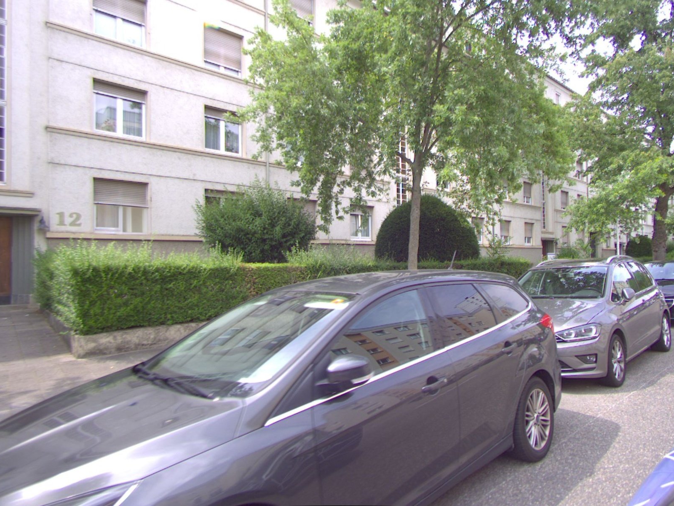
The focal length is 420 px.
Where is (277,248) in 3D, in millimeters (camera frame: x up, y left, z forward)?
(125, 1623, 11496)

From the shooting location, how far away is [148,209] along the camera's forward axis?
14.1 m

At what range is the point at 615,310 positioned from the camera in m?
5.24

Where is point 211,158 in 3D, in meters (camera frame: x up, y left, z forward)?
(3.36, 4.64, 15.53)

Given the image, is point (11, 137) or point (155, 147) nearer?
point (11, 137)

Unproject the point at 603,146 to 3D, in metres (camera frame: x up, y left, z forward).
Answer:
(6.36, -16.55, 25.63)

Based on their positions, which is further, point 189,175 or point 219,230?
point 189,175

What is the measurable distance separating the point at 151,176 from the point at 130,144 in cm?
113

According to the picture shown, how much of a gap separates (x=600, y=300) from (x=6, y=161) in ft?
48.8

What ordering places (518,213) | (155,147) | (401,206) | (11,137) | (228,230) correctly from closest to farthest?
(228,230), (11,137), (155,147), (401,206), (518,213)

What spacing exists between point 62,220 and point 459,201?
1204 centimetres

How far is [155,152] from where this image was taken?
14270 mm

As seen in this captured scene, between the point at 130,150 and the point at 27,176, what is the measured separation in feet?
9.60

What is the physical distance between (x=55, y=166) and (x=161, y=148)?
3169 mm

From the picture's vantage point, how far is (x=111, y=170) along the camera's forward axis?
13.4m

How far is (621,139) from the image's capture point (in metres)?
24.2

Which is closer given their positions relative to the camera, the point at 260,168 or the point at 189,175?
the point at 189,175

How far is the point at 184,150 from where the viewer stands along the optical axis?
1488 centimetres

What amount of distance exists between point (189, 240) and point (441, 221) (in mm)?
8987

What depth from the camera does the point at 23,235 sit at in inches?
479

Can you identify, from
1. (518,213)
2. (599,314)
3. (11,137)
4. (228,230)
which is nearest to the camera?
(599,314)

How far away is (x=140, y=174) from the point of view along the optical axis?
45.8ft

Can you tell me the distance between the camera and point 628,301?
18.1 feet
